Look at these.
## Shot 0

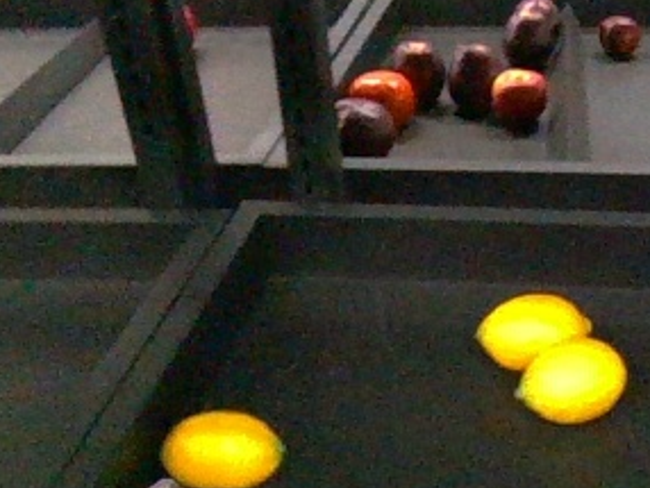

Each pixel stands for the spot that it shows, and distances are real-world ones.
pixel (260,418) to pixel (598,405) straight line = 27.9 centimeters
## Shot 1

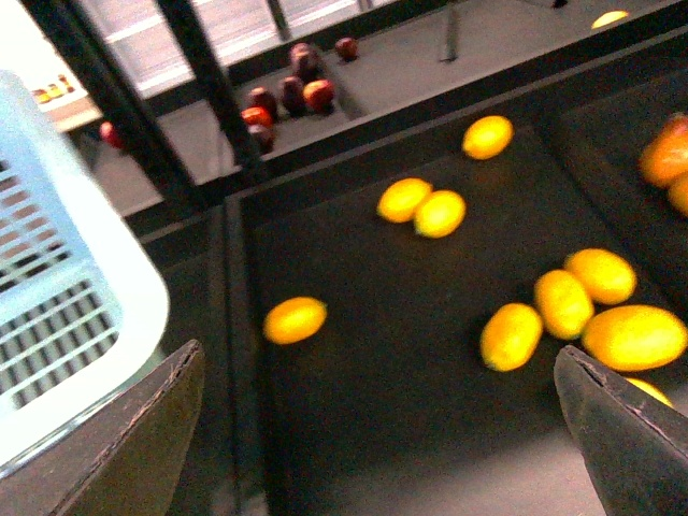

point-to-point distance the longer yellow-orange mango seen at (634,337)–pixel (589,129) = 45.4 centimeters
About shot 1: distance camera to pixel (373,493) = 44.3 centimeters
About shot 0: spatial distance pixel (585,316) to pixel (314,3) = 37.3 centimeters
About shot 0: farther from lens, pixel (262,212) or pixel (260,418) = pixel (262,212)
